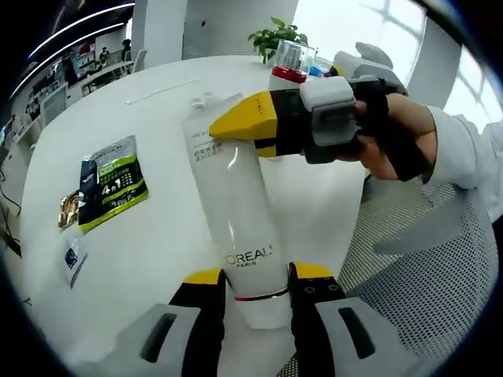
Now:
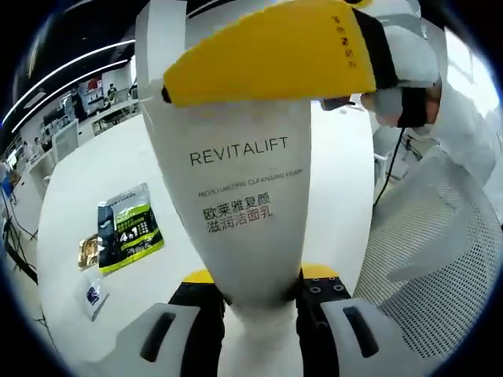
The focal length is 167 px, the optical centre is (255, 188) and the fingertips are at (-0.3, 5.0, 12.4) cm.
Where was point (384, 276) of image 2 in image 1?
[372, 247]
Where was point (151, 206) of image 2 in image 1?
[137, 157]
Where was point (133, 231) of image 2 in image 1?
[116, 183]
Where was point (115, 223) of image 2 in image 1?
[98, 176]
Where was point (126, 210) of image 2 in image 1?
[111, 163]
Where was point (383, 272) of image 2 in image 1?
[372, 245]
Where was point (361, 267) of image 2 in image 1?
[350, 240]
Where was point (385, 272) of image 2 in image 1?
[373, 246]
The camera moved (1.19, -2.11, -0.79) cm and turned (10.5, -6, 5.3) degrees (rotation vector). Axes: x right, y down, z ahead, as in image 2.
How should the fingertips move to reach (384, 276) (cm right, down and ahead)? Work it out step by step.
Same point in image 1: (372, 247)
Lens distortion: too large to triangulate
Estimated depth ≈ 13.6 cm
Right of the camera ≈ 15.8 cm
Down from the camera ≈ 10.6 cm
From the fingertips = (right, down, depth) - fingertips = (15.8, 10.6, 13.6) - (-0.3, 5.0, 12.4) = (16.1, 5.6, 1.2) cm
Between the fingers? no
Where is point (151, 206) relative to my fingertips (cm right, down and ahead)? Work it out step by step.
Same point in image 1: (137, 157)
Lens distortion: too large to triangulate
Estimated depth ≈ 23.6 cm
Right of the camera ≈ -17.2 cm
Down from the camera ≈ 2.9 cm
From the fingertips = (right, down, depth) - fingertips = (-17.2, 2.9, 23.6) - (-0.3, 5.0, 12.4) = (-16.9, -2.1, 11.2) cm
Between the fingers? no
